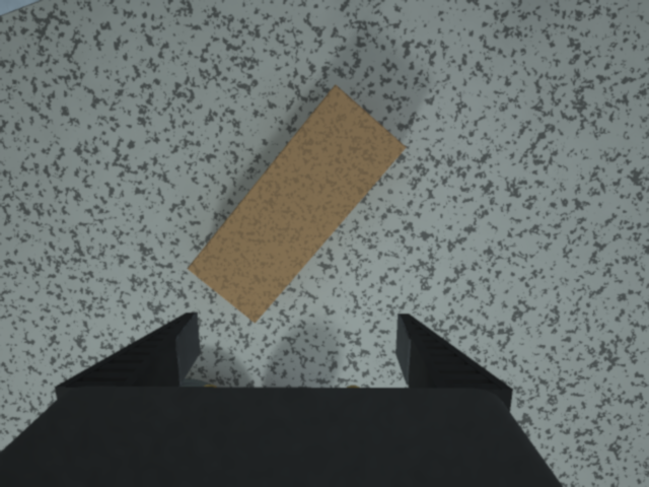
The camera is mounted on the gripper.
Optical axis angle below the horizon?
Roughly 81°.
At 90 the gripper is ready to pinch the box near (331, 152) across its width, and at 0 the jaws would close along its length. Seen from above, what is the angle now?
Roughly 50°.
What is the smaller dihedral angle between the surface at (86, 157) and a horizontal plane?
Roughly 0°.
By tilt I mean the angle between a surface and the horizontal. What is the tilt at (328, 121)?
Roughly 0°.
